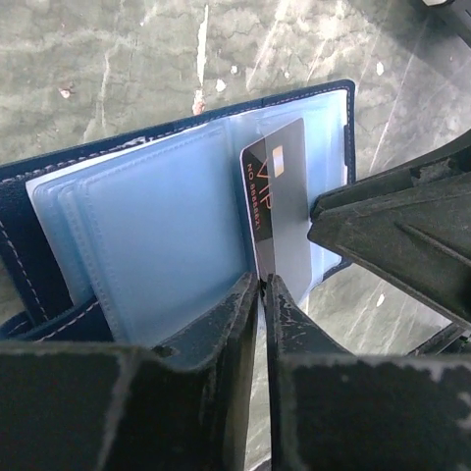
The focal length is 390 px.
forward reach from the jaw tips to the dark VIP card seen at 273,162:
3.4 cm
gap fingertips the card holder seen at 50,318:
7.8 cm
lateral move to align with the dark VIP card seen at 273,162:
0.3 cm to the left
